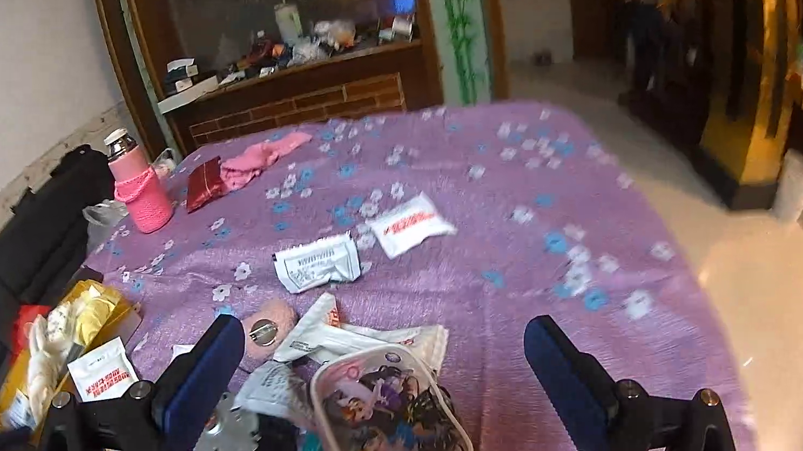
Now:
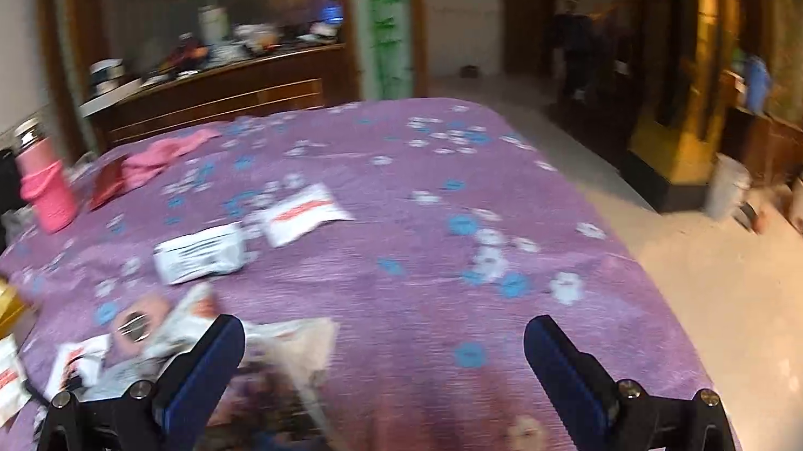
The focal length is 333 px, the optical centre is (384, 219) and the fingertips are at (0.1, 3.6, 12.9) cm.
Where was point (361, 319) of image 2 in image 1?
[469, 326]
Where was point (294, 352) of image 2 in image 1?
[420, 356]
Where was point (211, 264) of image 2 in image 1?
[329, 273]
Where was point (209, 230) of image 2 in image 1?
[323, 239]
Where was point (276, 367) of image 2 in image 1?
[411, 370]
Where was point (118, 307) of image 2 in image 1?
[239, 313]
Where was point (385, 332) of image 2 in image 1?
[489, 338]
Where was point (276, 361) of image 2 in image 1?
[409, 365]
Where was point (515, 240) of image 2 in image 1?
[598, 259]
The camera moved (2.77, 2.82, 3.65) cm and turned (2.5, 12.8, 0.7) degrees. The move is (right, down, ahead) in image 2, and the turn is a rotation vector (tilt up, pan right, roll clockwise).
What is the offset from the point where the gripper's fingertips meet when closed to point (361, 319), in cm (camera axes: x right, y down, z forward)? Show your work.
Same point in image 1: (469, 326)
Lens distortion: too large to triangulate
Depth ~ 21.2 cm
Right of the camera ~ -1.5 cm
Down from the camera ~ 6.6 cm
From the fingertips = (right, down, depth) - fingertips = (-1.5, 6.6, 21.2) - (0.1, 3.6, 12.9) = (-1.6, 3.0, 8.3) cm
Is that point where the fingertips would close? no
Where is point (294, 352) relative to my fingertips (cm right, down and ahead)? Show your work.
Same point in image 1: (420, 356)
Lens distortion: too large to triangulate
Depth ~ 18.3 cm
Right of the camera ~ -5.4 cm
Down from the camera ~ 8.0 cm
From the fingertips = (right, down, depth) - fingertips = (-5.4, 8.0, 18.3) - (0.1, 3.6, 12.9) = (-5.5, 4.4, 5.4) cm
Is that point where the fingertips would close? no
